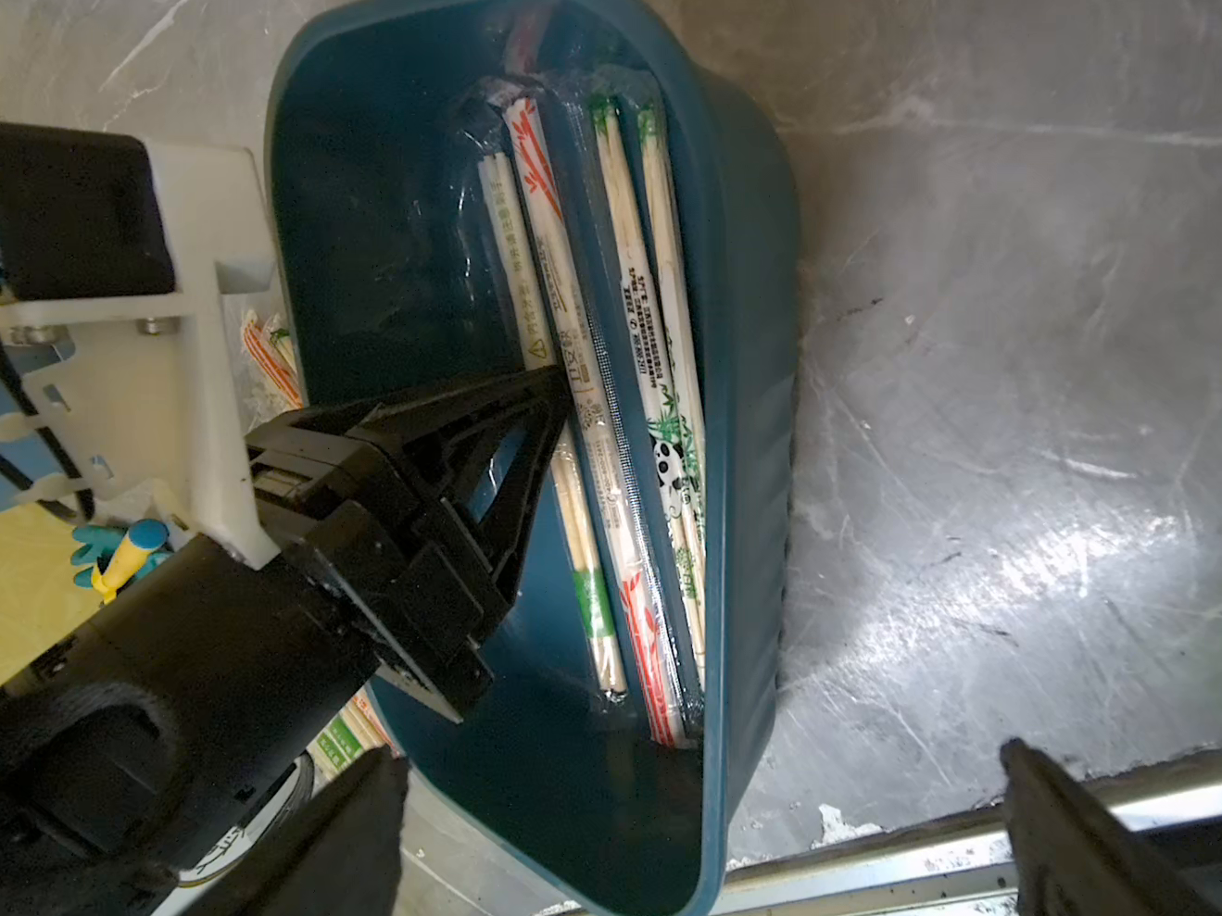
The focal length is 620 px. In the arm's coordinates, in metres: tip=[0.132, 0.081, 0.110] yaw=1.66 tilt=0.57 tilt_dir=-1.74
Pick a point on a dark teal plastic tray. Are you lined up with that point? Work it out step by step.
Dark teal plastic tray: pixel (611, 809)
Where the gripper would land: (882, 502)
Gap right in the image: about -0.076 m
Gap up in the image: about -0.120 m
Image right, in the arm's axes = (cos(yaw), sin(yaw)) = (cos(1.66), sin(1.66)) = (-0.089, 0.996)
Image up, in the arm's axes = (-sin(yaw), cos(yaw)) = (-0.996, -0.089)
Move = gap right * image right + gap up * image up = -0.076 * (-0.089, 0.996) + (-0.120) * (-0.996, -0.089) = (0.126, -0.065) m
New position = tip + move = (0.132, 0.081) + (0.126, -0.065) = (0.258, 0.016) m
Distance to move = sqrt(0.126^2 + (-0.065)^2) = 0.142 m
Lined up (within 0.02 m)? 0.142 >= 0.02, so no
